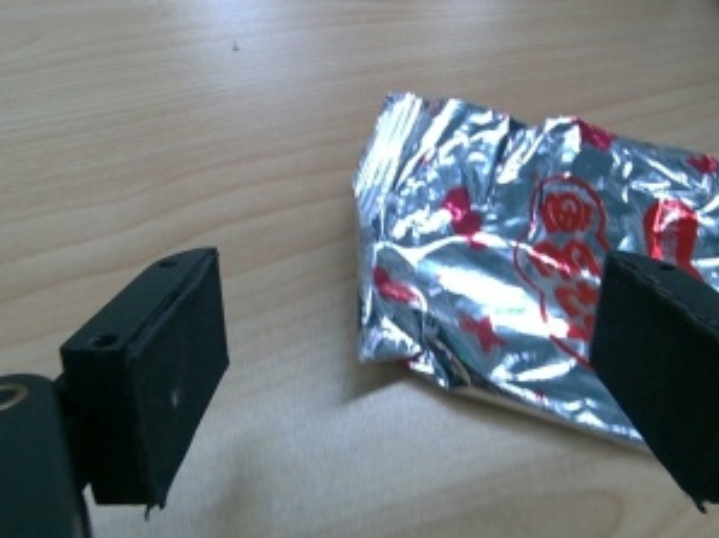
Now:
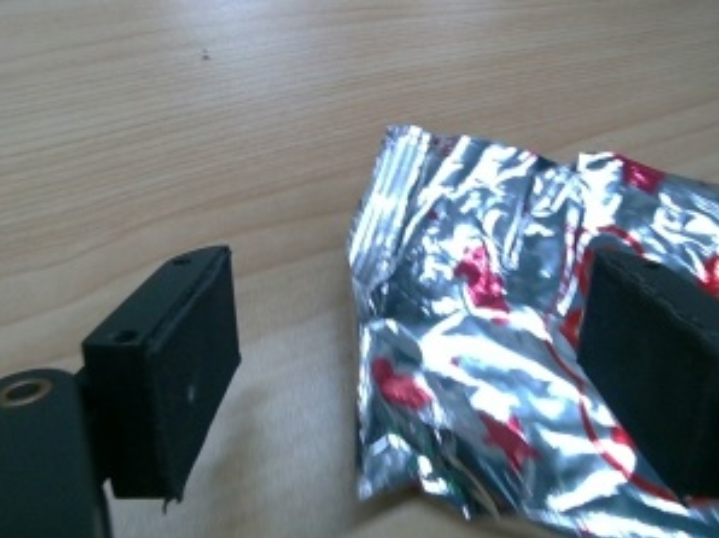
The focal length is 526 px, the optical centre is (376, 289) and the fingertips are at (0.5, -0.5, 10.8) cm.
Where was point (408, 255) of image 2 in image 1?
[402, 192]
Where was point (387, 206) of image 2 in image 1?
[386, 154]
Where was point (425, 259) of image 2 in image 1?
[416, 196]
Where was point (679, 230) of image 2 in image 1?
[627, 181]
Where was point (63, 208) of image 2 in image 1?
[120, 160]
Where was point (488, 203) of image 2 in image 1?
[469, 156]
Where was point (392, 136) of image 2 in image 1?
[391, 100]
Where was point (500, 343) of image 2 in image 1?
[477, 263]
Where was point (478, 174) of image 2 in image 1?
[461, 132]
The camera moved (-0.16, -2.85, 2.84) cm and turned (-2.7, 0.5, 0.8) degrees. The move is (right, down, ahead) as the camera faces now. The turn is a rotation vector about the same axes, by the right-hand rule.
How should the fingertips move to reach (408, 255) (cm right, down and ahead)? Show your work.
Match in image 1: (402, 192)
Lens distortion: small
Without the rotation = (402, 192) rotated by (2.7, -0.5, -0.8) degrees = (396, 166)
Shift in y = 166 − 255 = -89 px
Pixels from centre = 166 − 289 = -123 px
Depth = (focal length × move down − pixels from centre × move ahead) / shift = (526 × (-2.85) − (-123) × 2.84) / (-89) = (-1499.1 − (-349.32)) / (-89) = -1149.78 / (-89) = 12.9 cm
Right of the camera = (x − centre x) × depth / focal length = (408 − 376) × 12.9 / 526 = 0.8 cm
Down from the camera = (y − centre y) × depth / focal length = (255 − 289) × 12.9 / 526 = -0.8 cm
From the fingertips = (right, down, depth) − fingertips = (0.8, -0.8, 12.9) − (0.5, -0.5, 10.8) = (0.3, -0.3, 2.1) cm
Between the fingers? no
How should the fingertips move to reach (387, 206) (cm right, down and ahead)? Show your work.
Match in image 1: (386, 154)
Lens distortion: small
Without the rotation = (386, 154) rotated by (2.7, -0.5, -0.8) degrees = (379, 127)
Shift in y = 127 − 206 = -79 px
Pixels from centre = 127 − 289 = -162 px
Depth = (focal length × move down − pixels from centre × move ahead) / shift = (526 × (-2.85) − (-162) × 2.84) / (-79) = (-1499.1 − (-460.08)) / (-79) = -1039.02 / (-79) = 13.2 cm
Right of the camera = (x − centre x) × depth / focal length = (387 − 376) × 13.2 / 526 = 0.3 cm
Down from the camera = (y − centre y) × depth / focal length = (206 − 289) × 13.2 / 526 = -2.1 cm
From the fingertips = (right, down, depth) − fingertips = (0.3, -2.1, 13.2) − (0.5, -0.5, 10.8) = (-0.2, -1.6, 2.4) cm
Between the fingers? no
